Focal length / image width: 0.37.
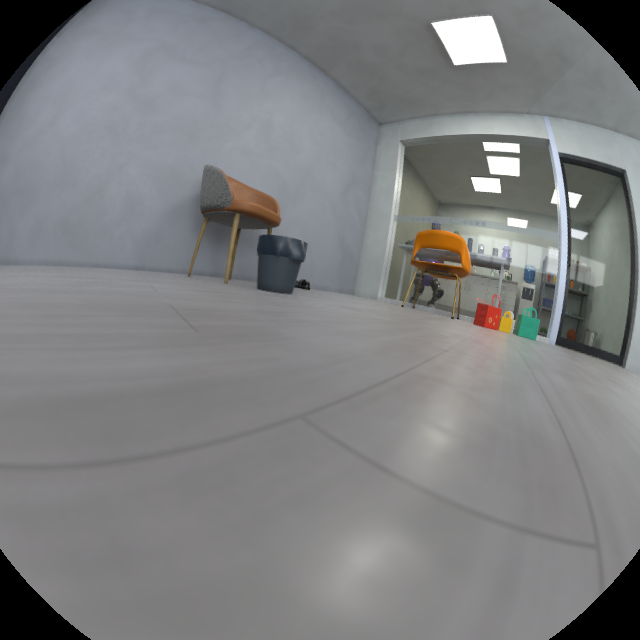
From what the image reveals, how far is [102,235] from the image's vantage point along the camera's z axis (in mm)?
998

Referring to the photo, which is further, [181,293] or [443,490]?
[181,293]

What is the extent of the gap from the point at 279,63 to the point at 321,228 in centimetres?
197.7

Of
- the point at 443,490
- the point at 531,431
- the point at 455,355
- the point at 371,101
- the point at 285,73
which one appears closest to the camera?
the point at 443,490

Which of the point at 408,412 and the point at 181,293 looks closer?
the point at 408,412

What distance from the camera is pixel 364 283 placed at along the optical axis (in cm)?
296.1

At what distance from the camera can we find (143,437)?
75 mm

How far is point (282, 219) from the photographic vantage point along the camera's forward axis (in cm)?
201.5

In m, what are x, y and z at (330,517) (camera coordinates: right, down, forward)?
(0.004, 0.068, 0.062)

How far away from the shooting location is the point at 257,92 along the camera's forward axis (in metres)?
1.382

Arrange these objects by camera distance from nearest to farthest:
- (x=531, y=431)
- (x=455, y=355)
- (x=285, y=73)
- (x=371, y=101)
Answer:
(x=531, y=431) → (x=455, y=355) → (x=285, y=73) → (x=371, y=101)

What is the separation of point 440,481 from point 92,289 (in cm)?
64.5

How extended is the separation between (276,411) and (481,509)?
0.387 ft

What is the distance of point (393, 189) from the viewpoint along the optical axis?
262.5 centimetres

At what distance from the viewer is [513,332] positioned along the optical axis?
5.766ft

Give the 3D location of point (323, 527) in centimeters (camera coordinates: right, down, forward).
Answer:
(0.1, 6.8, 5.7)

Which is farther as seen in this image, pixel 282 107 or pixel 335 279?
pixel 335 279

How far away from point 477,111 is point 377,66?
1.357 m

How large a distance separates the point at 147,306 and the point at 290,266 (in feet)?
2.543

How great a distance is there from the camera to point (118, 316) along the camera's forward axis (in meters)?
0.228

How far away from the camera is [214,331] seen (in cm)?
26.3

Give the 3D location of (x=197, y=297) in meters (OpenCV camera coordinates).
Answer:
(-0.289, -0.053, 0.508)

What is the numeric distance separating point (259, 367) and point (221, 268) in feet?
5.764
